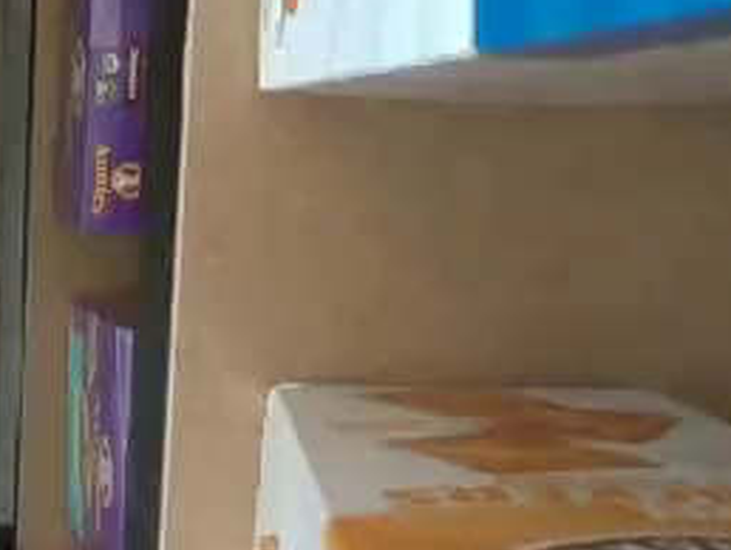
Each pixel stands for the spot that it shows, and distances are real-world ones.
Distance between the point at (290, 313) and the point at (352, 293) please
12 millimetres.
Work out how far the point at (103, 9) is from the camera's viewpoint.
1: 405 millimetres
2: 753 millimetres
2
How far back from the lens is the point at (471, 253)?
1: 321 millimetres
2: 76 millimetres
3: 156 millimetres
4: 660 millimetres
1
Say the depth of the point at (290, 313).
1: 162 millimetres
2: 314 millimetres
2
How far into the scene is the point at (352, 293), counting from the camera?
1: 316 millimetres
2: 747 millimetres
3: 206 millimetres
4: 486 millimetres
1
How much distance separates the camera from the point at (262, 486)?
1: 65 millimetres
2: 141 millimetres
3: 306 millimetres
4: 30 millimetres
3
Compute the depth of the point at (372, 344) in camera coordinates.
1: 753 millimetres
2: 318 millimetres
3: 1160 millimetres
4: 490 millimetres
2
